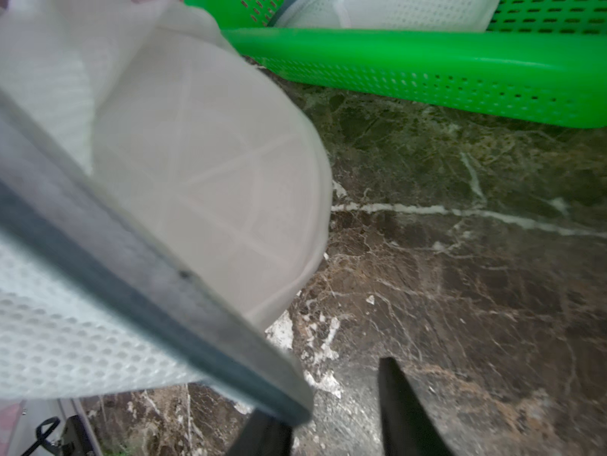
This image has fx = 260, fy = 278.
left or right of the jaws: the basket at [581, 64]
right
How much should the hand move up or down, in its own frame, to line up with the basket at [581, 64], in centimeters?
up 9.5
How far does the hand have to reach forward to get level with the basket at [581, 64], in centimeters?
3.1
